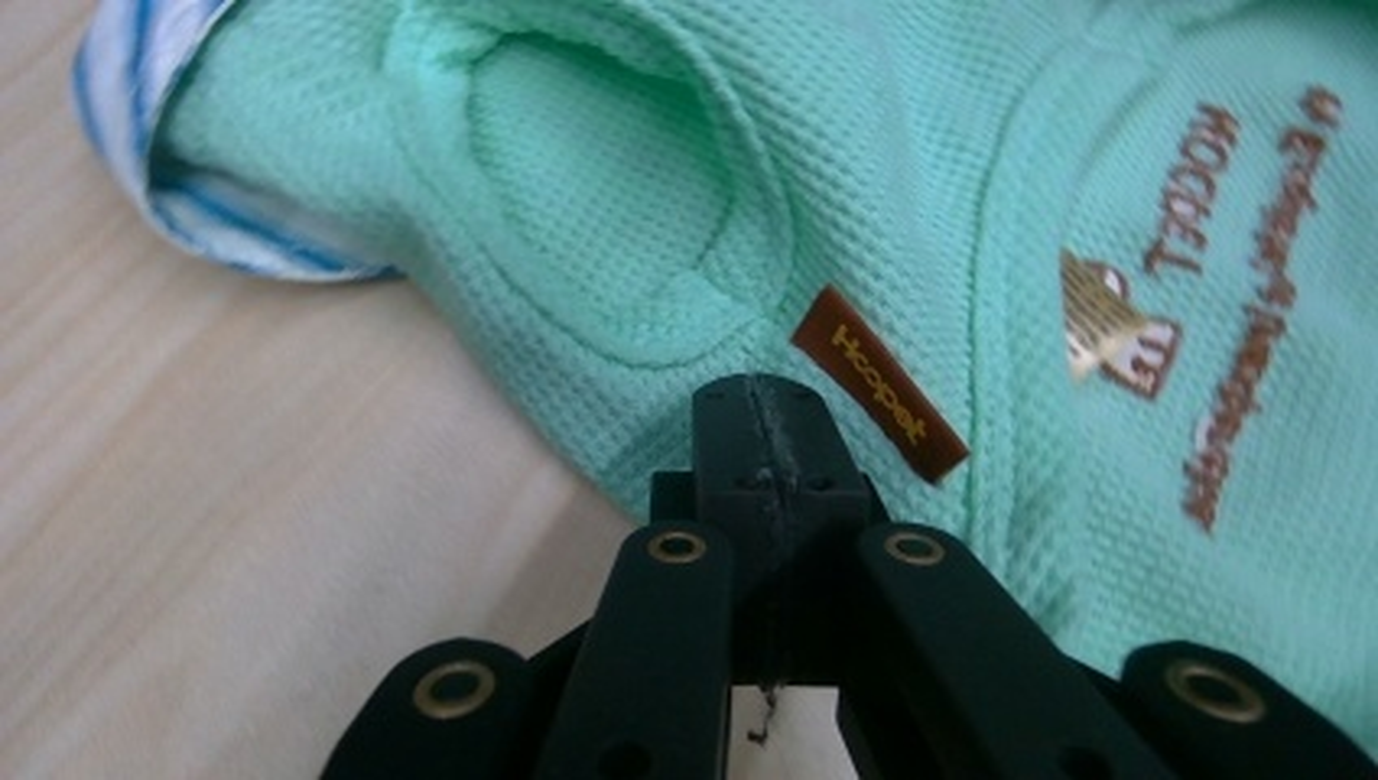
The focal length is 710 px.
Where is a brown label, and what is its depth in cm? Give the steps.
Position in the image: (833, 336)
Edges: (810, 310), (949, 469)
Apparent size = sqrt((949 - 810)**2 + (469 - 310)**2) = 211 px
True size ~ 2.8 cm
Depth = focal length * true size / apparent size = 710 * 2.8 / 211 = 9.4 cm
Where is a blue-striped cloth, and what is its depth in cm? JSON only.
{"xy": [235, 225], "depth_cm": 11.8}
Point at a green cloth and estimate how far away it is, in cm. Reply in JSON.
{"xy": [619, 170], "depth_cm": 10.6}
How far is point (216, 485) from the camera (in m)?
0.11
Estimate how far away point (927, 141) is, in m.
0.11
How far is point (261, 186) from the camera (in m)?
0.11
